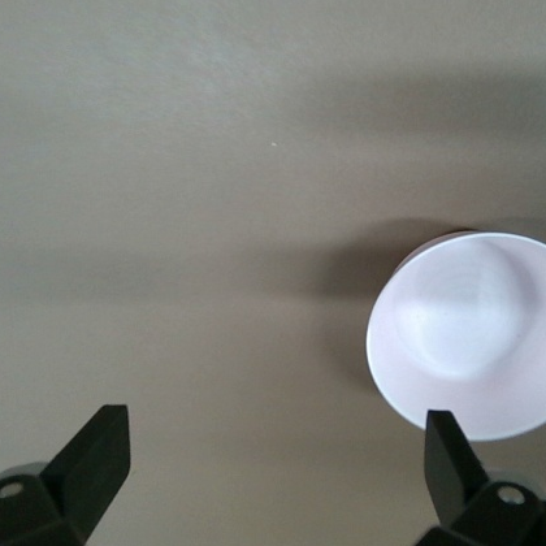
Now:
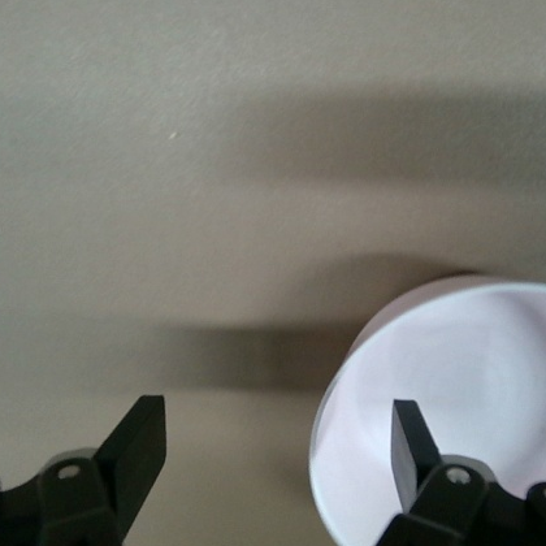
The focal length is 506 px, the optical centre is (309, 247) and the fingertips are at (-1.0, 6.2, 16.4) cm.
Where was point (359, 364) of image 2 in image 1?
[394, 288]
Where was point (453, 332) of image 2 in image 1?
[457, 268]
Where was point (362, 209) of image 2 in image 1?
[399, 168]
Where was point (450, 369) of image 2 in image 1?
[456, 293]
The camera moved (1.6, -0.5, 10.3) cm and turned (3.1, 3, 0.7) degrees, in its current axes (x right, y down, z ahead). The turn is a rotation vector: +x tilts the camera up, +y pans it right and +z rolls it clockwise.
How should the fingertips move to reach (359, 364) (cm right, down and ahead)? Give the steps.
Match in image 1: (394, 288)
Lens distortion: small
Without the rotation = (394, 288) rotated by (-3.1, -3, -0.7) degrees = (368, 314)
Disparity in y = 314 - 364 = -50 px
Pixels from centre = 314 - 247 = 67 px
Depth = (focal length * move down - pixels from centre * move ahead) / disparity = (506 * (-0.5) - 67 * 10.3) / (-50) = (-253 - 690.1) / (-50) = -943.1 / (-50) = 18.9 cm
Right of the camera = (x - centre x) * depth / focal length = (359 - 309) * 18.9 / 506 = 1.9 cm
Down from the camera = (y - centre y) * depth / focal length = (364 - 247) * 18.9 / 506 = 4.4 cm
From the fingertips = (right, down, depth) - fingertips = (1.9, 4.4, 18.9) - (-1.0, 6.2, 16.4) = (2.9, -1.8, 2.5) cm
Between the fingers? no
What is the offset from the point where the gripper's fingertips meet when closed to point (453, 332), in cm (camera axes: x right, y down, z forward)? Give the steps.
Match in image 1: (457, 268)
Lens distortion: small
Without the rotation = (457, 268) rotated by (-3.1, -3, -0.7) degrees = (430, 293)
Disparity in y = 293 - 332 = -39 px
Pixels from centre = 293 - 247 = 46 px
Depth = (focal length * move down - pixels from centre * move ahead) / disparity = (506 * (-0.5) - 46 * 10.3) / (-39) = (-253 - 473.8) / (-39) = -726.8 / (-39) = 18.6 cm
Right of the camera = (x - centre x) * depth / focal length = (453 - 309) * 18.6 / 506 = 5.3 cm
Down from the camera = (y - centre y) * depth / focal length = (332 - 247) * 18.6 / 506 = 3.1 cm
From the fingertips = (right, down, depth) - fingertips = (5.3, 3.1, 18.6) - (-1.0, 6.2, 16.4) = (6.3, -3.1, 2.2) cm
Between the fingers? no
